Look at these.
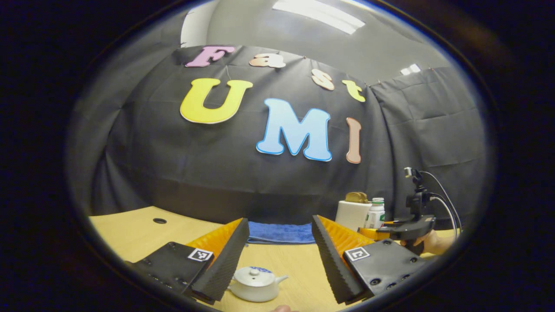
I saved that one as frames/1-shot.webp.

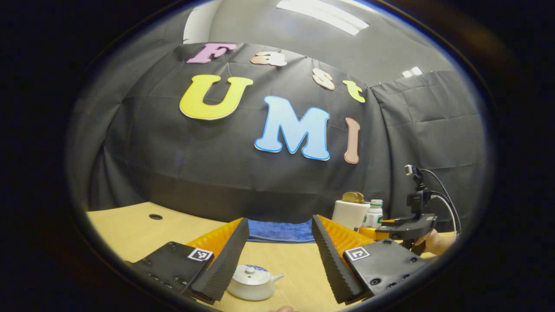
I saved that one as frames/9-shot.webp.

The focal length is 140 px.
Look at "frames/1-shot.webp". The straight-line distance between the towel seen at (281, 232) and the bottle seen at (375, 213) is 14 in.
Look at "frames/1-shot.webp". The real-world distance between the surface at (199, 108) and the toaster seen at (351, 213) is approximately 35 in.
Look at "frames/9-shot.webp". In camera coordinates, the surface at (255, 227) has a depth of 19 in.
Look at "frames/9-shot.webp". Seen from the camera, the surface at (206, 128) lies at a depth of 21 in.
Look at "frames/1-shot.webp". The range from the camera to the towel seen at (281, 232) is 18 in.
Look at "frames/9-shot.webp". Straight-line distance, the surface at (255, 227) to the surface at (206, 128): 20 in.
